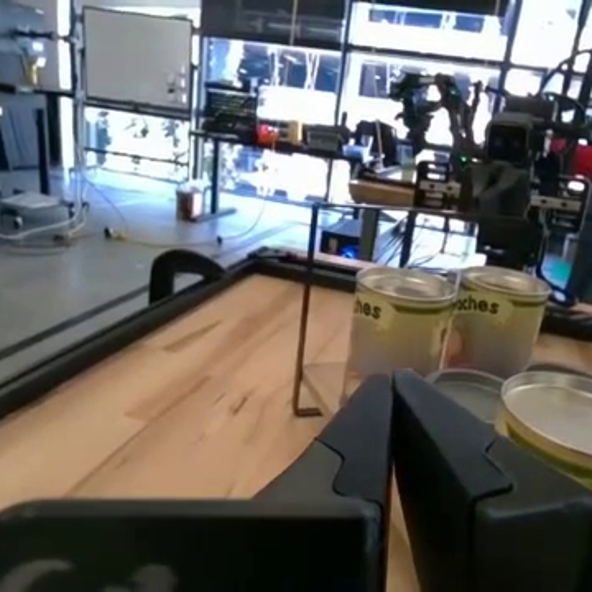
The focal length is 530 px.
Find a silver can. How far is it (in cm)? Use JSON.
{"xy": [405, 296], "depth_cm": 33.3}
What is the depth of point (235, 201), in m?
5.28
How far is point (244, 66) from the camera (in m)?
4.33
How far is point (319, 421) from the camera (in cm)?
44.9
